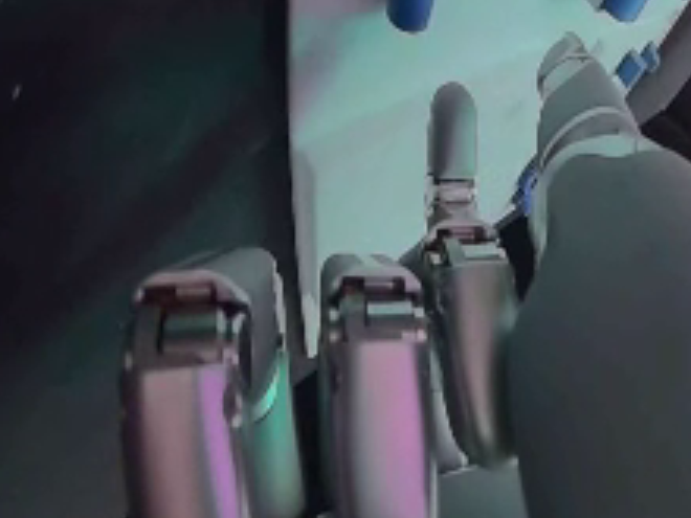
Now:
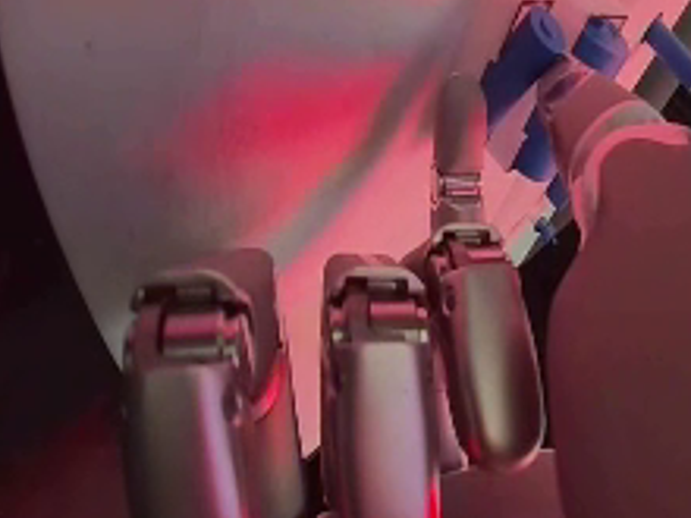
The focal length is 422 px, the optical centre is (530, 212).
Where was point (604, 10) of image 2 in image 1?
out of view
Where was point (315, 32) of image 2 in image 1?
out of view
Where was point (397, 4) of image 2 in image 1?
out of view
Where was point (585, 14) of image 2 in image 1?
out of view
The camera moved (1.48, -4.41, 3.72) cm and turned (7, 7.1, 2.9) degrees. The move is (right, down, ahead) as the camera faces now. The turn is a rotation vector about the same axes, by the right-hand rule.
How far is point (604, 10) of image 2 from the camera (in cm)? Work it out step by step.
In image 1: out of view, so can't triangulate
Estimated depth ≈ 14.6 cm
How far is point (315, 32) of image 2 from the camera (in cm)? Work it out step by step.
In image 1: out of view, so can't triangulate
Estimated depth ≈ 7.9 cm
